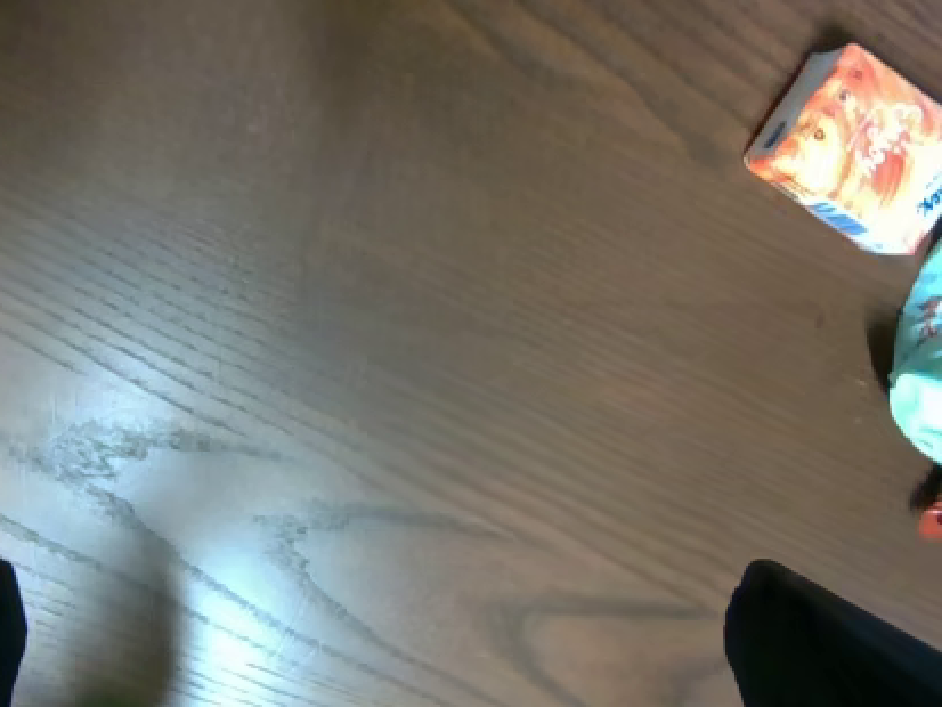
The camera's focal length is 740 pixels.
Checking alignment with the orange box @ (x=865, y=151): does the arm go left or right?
Hmm, right.
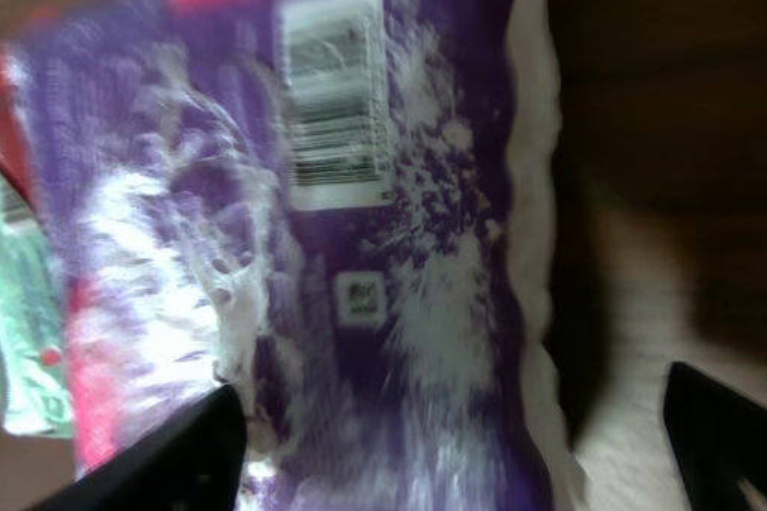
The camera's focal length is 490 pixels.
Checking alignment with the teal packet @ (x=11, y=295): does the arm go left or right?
Hmm, left.
